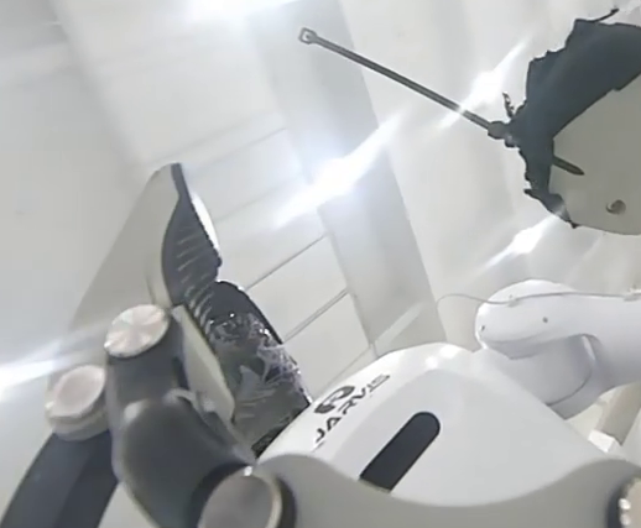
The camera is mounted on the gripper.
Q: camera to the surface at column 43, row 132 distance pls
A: 2.91 m
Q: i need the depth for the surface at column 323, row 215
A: 3.87 m
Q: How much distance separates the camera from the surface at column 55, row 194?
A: 3.00 m
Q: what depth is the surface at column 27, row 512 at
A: 0.09 m
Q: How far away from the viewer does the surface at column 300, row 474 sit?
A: 0.08 m
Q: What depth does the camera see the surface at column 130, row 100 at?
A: 2.80 m
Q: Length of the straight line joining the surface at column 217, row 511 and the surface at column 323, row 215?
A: 3.82 m
